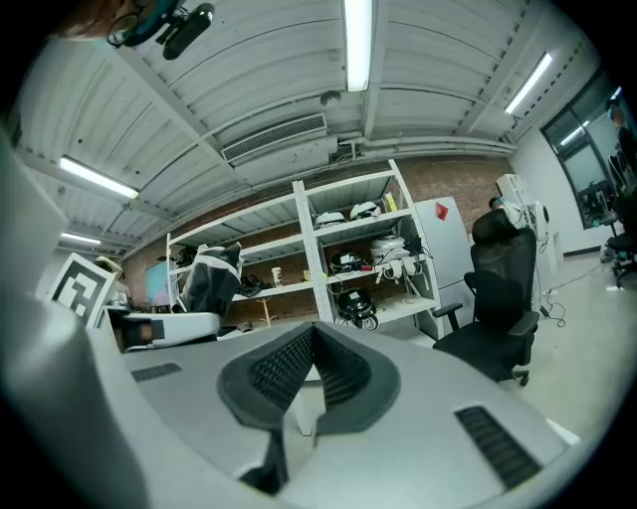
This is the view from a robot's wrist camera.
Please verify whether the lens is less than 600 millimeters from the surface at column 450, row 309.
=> No
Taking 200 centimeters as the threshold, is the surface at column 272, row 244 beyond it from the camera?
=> No
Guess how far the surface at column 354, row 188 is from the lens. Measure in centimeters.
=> About 143.4 centimeters
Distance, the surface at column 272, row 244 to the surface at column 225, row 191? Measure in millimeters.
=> About 1900 millimeters
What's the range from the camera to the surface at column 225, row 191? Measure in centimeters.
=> About 235.4 centimeters
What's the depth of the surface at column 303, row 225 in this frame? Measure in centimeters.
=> About 130.2 centimeters
